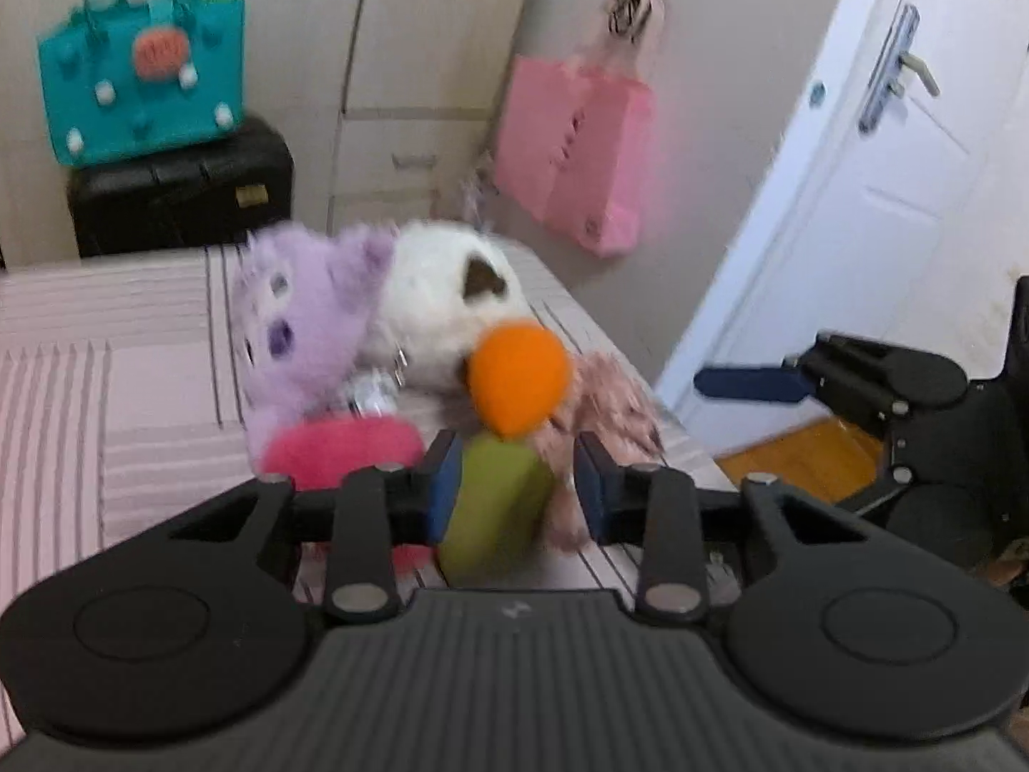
[request] If the photo were rotated 180 degrees, would the orange sponge at x=518, y=366 be to the right or left of the purple plush at x=307, y=292?
[reply] Left
[request] Suppose the purple plush at x=307, y=292 is moved to where the green egg-shaped sponge at x=506, y=483 now sits. Which way does it go in the image, right or left?
[reply] Right
[request] Suppose you tipped the photo onto its side so its top edge faced right. Which of the white plush at x=427, y=318 or the green egg-shaped sponge at x=506, y=483 would sit nearer the left edge?
[reply] The green egg-shaped sponge
